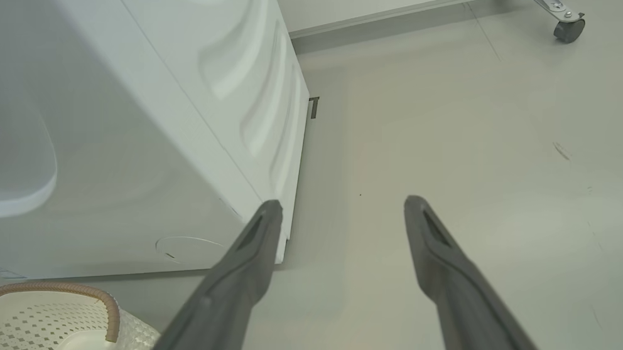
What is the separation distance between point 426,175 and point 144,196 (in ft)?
1.333

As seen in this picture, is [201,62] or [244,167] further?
[244,167]

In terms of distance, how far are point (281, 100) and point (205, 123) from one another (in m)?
0.228

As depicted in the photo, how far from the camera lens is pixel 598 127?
459 millimetres

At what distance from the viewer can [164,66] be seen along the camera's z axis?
0.272 meters

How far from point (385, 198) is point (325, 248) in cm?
12.9

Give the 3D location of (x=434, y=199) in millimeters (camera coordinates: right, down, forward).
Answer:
(197, 40, 477)

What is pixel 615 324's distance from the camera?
0.307 metres

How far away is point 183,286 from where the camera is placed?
53.5 cm

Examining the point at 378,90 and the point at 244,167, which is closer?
the point at 244,167

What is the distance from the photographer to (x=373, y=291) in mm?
422

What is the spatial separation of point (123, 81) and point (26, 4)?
2.58 inches

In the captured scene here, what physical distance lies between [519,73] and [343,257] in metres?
0.517

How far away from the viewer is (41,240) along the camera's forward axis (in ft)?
1.499

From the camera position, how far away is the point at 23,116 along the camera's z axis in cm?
29.0

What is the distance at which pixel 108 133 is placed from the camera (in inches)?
10.72

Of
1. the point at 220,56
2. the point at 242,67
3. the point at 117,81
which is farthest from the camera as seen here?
the point at 242,67

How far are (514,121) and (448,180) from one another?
17.8 cm

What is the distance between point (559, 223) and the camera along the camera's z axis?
394 millimetres

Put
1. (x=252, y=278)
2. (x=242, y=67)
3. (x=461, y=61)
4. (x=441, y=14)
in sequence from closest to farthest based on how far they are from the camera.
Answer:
1. (x=252, y=278)
2. (x=242, y=67)
3. (x=461, y=61)
4. (x=441, y=14)

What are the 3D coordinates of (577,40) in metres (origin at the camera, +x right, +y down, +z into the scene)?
(0.575, -0.292, 0.590)

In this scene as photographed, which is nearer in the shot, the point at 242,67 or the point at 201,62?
the point at 201,62

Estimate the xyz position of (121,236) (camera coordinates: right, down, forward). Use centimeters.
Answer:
(-24.5, 7.9, 42.8)
